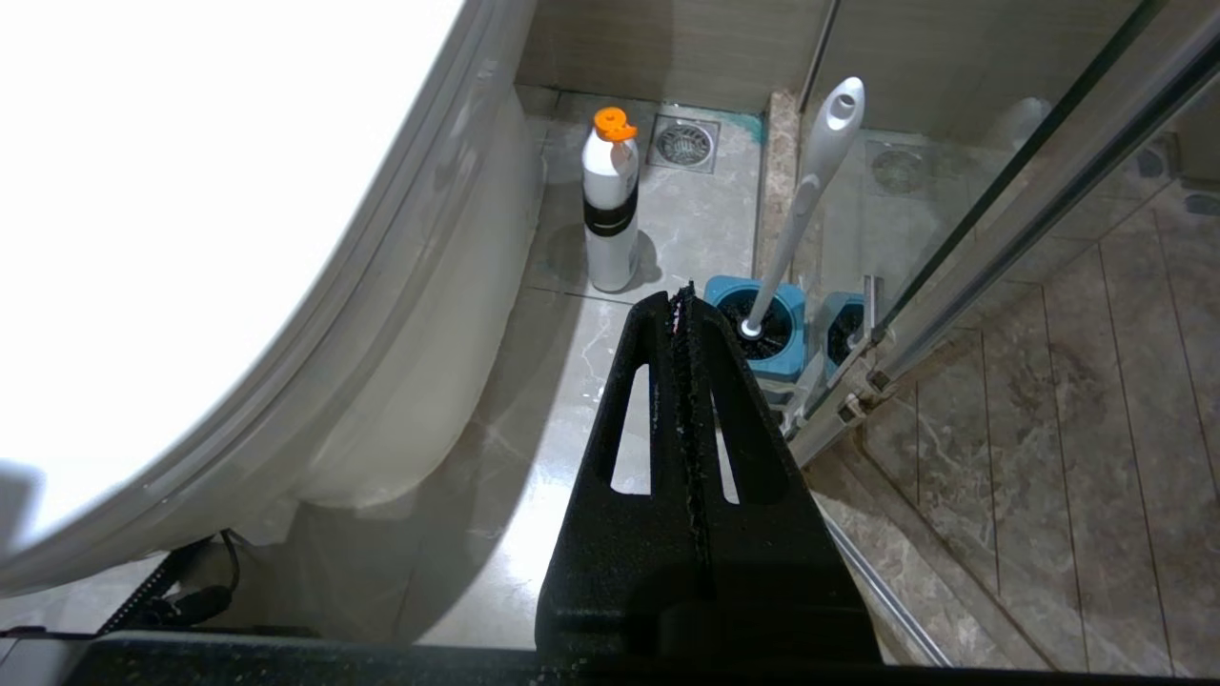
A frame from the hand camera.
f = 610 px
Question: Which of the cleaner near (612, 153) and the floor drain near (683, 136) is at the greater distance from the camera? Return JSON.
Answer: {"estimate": "floor drain"}

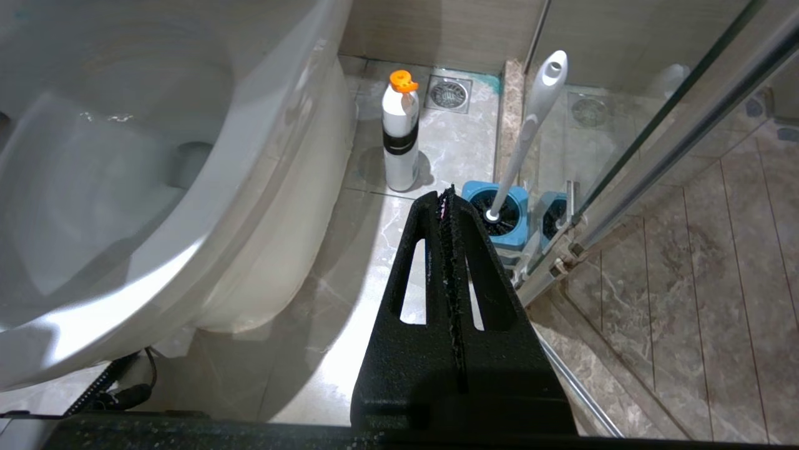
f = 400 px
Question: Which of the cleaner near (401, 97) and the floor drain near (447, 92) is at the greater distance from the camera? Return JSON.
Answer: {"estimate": "floor drain"}

